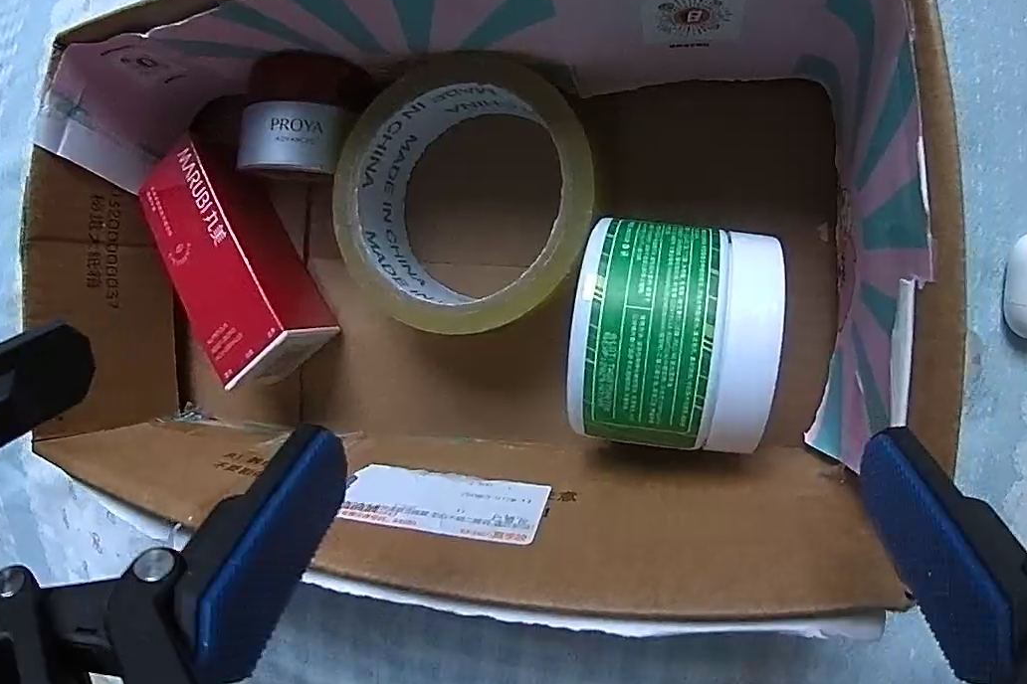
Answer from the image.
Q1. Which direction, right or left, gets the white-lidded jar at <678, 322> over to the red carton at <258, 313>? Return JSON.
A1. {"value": "left"}

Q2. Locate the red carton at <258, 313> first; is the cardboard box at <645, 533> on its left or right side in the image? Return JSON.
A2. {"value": "right"}

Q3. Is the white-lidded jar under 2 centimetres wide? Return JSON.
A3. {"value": false}

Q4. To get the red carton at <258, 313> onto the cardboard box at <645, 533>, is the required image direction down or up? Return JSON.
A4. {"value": "down"}

